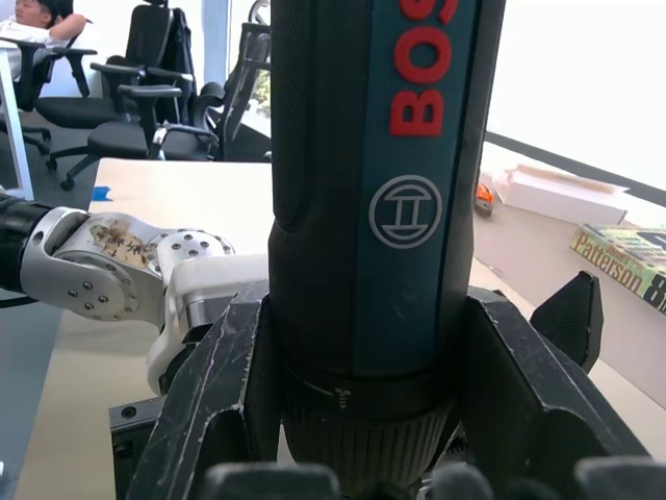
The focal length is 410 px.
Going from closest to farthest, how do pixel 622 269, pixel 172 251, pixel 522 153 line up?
1. pixel 172 251
2. pixel 622 269
3. pixel 522 153

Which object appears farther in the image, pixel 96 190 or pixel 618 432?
pixel 96 190

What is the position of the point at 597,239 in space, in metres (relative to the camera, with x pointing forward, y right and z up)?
(0.501, 0.326, 0.007)

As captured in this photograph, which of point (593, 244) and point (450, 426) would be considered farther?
point (593, 244)

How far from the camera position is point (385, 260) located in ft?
0.210

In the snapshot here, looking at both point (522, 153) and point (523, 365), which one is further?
point (522, 153)

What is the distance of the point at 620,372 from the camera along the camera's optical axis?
33.4 centimetres

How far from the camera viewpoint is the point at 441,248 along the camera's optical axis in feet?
0.216

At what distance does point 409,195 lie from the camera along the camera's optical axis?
62 millimetres

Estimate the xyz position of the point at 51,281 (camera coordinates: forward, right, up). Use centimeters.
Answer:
(23.6, -16.6, -2.2)

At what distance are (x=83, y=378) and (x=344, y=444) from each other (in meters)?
0.242

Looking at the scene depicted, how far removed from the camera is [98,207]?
45.1 centimetres

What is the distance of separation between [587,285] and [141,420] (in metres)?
0.172

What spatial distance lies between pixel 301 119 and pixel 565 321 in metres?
0.129

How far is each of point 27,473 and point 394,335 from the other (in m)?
0.224

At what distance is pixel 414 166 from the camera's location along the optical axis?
61mm

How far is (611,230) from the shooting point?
52.8 cm

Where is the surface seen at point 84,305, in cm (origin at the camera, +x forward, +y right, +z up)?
(24.4, -15.1, -3.7)

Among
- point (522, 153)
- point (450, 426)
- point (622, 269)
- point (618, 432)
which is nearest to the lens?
point (618, 432)

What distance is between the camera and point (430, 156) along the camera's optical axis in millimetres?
61

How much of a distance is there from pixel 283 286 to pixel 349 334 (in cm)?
1.4

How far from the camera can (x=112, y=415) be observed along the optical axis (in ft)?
0.528

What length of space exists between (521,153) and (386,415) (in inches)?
41.35
